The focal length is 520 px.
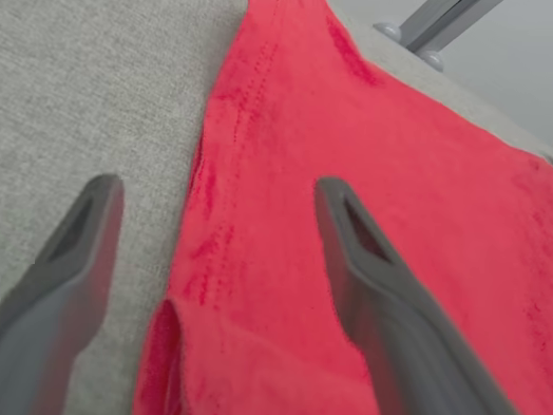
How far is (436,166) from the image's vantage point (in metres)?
0.248

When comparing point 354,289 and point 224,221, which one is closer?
point 354,289

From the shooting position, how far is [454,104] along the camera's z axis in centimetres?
32.4

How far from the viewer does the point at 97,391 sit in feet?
0.401

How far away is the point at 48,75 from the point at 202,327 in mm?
92

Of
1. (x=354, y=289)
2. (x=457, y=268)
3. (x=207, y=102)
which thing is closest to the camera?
(x=354, y=289)

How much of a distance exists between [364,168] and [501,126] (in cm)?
17.5

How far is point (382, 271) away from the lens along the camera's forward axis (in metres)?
0.083

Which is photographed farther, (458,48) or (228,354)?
(458,48)

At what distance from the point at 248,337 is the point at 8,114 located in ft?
0.300

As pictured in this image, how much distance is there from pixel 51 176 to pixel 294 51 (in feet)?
0.381

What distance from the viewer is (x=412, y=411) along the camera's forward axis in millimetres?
69

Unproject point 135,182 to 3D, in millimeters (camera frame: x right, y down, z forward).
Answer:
(-43, -8, 153)

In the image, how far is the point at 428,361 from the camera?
7.1 centimetres

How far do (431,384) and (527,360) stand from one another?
166 millimetres

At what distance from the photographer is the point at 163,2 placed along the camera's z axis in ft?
0.673

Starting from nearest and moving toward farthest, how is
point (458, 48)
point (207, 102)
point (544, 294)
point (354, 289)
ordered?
point (354, 289)
point (207, 102)
point (544, 294)
point (458, 48)

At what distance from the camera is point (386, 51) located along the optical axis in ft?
1.021

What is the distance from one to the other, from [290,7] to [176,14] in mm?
49

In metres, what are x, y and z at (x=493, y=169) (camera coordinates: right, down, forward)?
(0.112, -0.020, 0.275)

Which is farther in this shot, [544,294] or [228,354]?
[544,294]

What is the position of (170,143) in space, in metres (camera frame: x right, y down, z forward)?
(-0.035, -0.022, 0.168)

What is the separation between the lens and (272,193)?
0.582 ft
